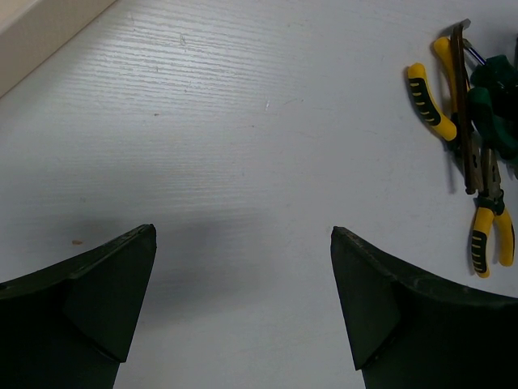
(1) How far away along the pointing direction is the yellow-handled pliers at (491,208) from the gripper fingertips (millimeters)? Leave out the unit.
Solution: 127
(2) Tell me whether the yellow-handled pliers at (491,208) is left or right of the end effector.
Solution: right
